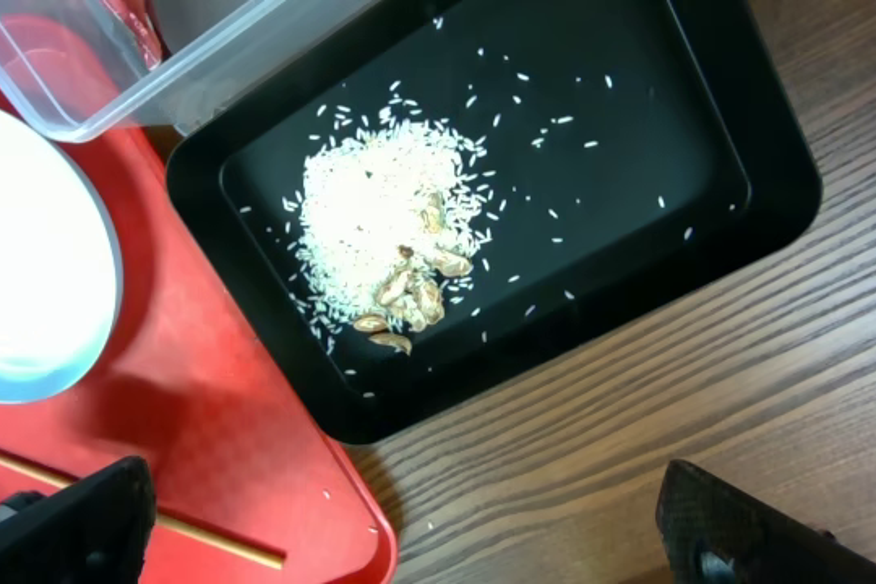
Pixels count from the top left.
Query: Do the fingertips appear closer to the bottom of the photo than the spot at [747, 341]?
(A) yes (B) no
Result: A
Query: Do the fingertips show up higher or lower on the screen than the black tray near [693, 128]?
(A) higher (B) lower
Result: B
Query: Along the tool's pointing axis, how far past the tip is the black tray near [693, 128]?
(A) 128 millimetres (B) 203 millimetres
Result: B
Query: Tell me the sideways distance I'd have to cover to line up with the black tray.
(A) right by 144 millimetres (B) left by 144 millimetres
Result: A
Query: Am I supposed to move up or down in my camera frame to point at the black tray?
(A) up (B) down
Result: A
